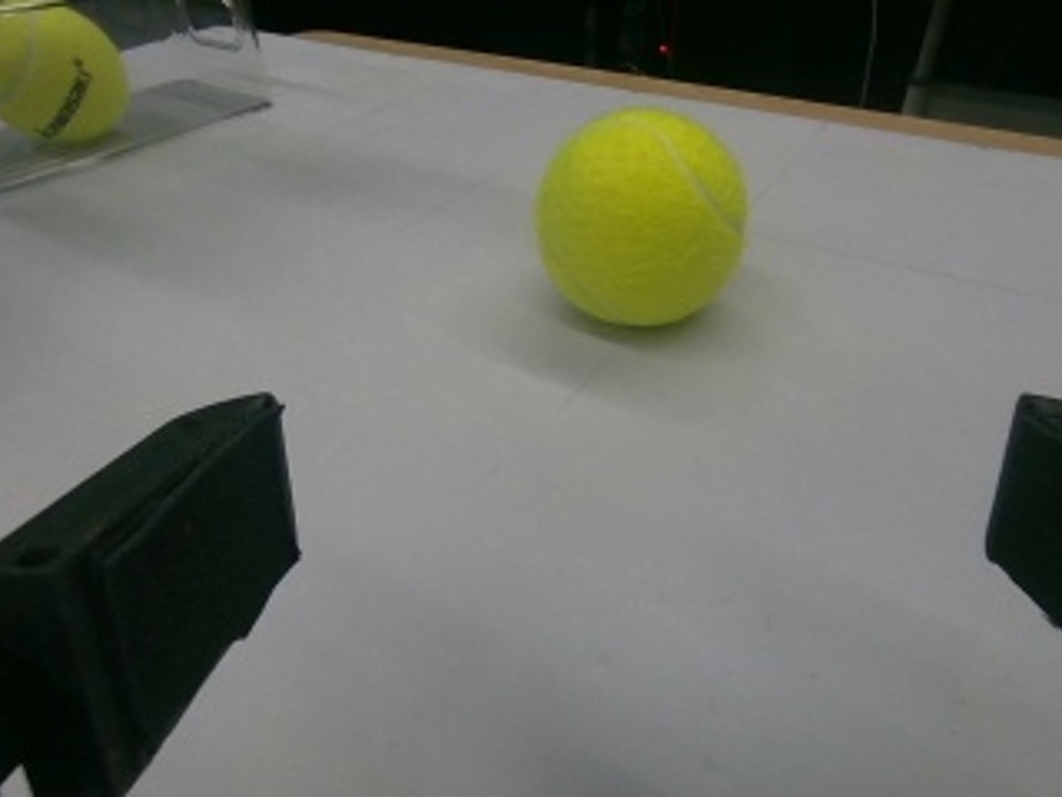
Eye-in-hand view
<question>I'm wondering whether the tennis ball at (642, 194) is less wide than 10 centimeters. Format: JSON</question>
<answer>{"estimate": true}</answer>
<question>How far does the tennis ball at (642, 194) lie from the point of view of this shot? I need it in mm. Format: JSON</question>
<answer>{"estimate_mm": 197}</answer>
